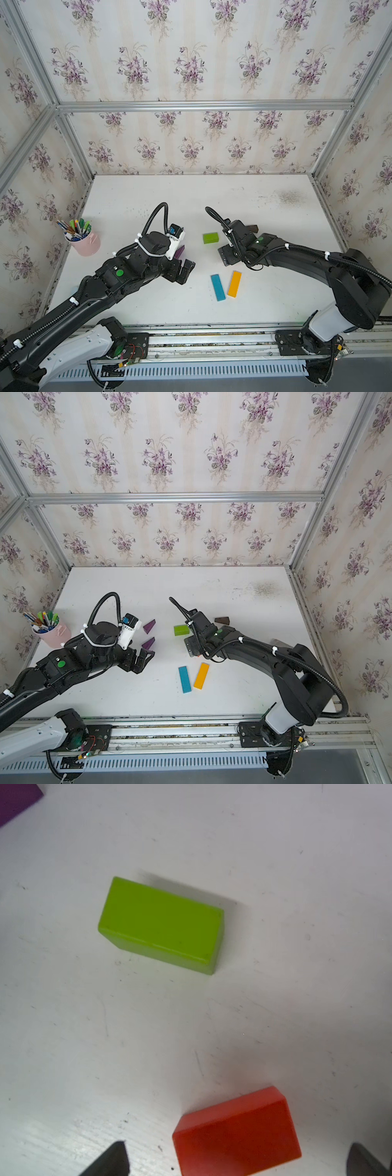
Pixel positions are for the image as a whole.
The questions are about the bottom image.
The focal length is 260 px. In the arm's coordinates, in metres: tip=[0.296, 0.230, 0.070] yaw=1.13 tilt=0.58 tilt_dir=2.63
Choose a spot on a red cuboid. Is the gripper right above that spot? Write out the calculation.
Red cuboid: at (237, 1141)
Spot straight below the gripper: (227, 1128)
Error right in the image ~ 0.005 m
Error up in the image ~ -0.006 m
Image right, in the arm's axes = (cos(yaw), sin(yaw)) = (cos(1.13), sin(1.13)) = (0.427, 0.904)
Image up, in the arm's axes = (-sin(yaw), cos(yaw)) = (-0.904, 0.427)
Move = error right * image right + error up * image up = 0.005 * (0.427, 0.904) + (-0.006) * (-0.904, 0.427) = (0.008, 0.002) m
New position = tip + move = (0.296, 0.230) + (0.008, 0.002) = (0.304, 0.232) m
Length of the move = sqrt(0.008**2 + 0.002**2) = 0.008 m
Lined up (within 0.02 m)? 0.008 < 0.02, so yes
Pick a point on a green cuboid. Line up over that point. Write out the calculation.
Green cuboid: at (162, 926)
Spot straight below the gripper: (227, 1128)
Error right in the image ~ -0.035 m
Error up in the image ~ 0.095 m
Image right, in the arm's axes = (cos(yaw), sin(yaw)) = (cos(1.13), sin(1.13)) = (0.427, 0.904)
Image up, in the arm's axes = (-sin(yaw), cos(yaw)) = (-0.904, 0.427)
Move = error right * image right + error up * image up = -0.035 * (0.427, 0.904) + 0.095 * (-0.904, 0.427) = (-0.101, 0.009) m
New position = tip + move = (0.296, 0.230) + (-0.101, 0.009) = (0.195, 0.239) m
Length of the move = sqrt((-0.101)**2 + 0.009**2) = 0.101 m
Lined up before the move (within 0.02 m)? 0.101 >= 0.02, so no
